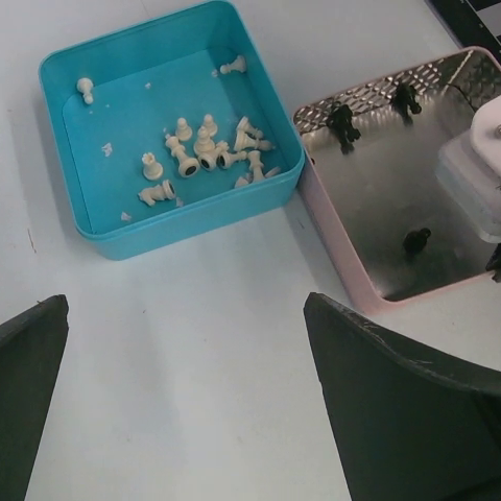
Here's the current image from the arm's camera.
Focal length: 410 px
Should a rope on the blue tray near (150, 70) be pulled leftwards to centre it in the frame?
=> no
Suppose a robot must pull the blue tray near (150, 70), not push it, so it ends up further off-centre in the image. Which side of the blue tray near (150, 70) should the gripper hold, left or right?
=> left
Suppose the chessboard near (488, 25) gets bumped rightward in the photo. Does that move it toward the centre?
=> no
